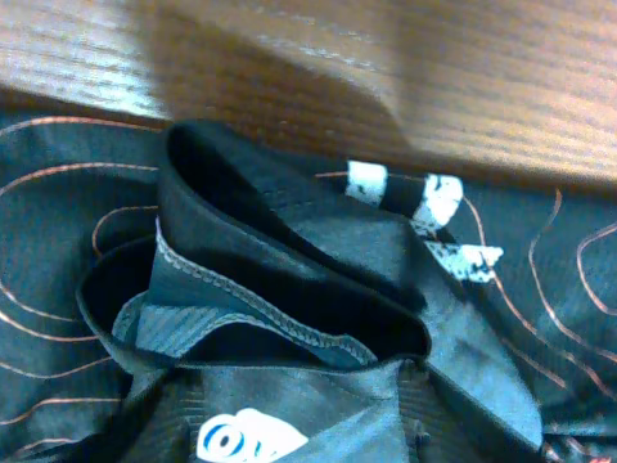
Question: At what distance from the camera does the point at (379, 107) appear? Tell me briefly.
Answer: The point at (379, 107) sits about 9.8 cm away.

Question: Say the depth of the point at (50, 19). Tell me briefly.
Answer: Roughly 8.2 cm.

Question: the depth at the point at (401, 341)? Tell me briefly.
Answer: Approximately 9.3 cm.

